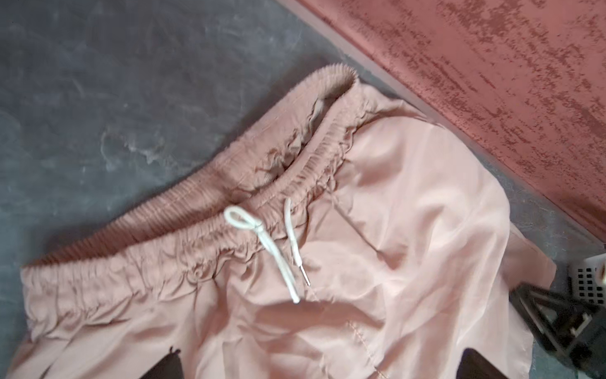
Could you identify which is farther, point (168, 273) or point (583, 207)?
point (583, 207)

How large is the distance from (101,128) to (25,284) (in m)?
0.10

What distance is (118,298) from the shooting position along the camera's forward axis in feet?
0.60

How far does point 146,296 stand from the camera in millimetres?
191

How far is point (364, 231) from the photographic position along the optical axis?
273 mm

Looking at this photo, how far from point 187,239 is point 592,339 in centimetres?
43.8

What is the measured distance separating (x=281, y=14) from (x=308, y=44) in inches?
1.56

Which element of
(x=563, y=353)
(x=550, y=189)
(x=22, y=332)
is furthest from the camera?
(x=550, y=189)

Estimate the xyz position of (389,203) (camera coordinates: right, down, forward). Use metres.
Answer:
(0.093, 0.015, 0.295)

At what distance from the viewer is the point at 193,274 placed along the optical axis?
0.21 meters

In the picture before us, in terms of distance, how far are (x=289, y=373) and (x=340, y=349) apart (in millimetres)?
54

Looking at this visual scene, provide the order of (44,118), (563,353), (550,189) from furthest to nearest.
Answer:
(550,189) → (563,353) → (44,118)

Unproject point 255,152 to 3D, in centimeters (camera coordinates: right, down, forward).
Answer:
(-4.2, -3.1, 25.9)

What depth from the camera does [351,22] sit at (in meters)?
0.36

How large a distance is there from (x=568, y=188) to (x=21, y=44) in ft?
2.54

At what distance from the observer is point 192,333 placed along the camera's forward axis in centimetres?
20.2

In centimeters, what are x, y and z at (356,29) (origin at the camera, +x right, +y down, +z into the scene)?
(6.9, -18.8, 36.3)

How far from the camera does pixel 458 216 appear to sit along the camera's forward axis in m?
0.34

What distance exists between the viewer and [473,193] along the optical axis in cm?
34.7

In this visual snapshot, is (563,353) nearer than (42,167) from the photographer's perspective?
No

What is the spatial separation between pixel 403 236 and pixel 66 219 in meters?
0.29

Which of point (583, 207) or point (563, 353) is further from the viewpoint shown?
point (583, 207)

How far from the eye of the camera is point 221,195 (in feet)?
0.79
